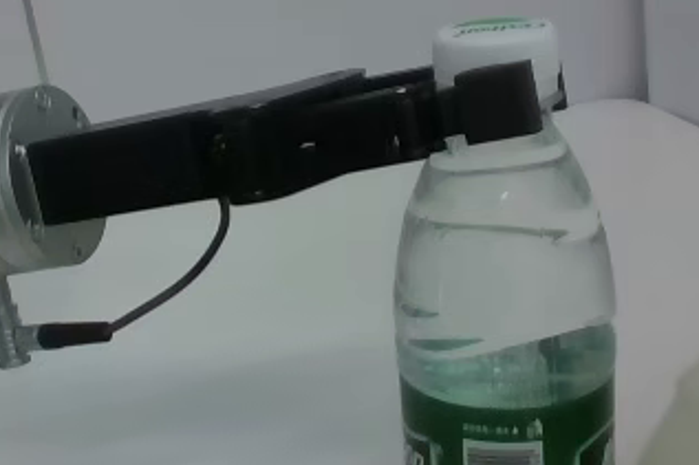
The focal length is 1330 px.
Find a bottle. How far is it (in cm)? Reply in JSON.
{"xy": [506, 298], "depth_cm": 35.1}
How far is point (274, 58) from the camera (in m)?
0.786
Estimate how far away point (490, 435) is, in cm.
35.8
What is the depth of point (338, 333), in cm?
61.0
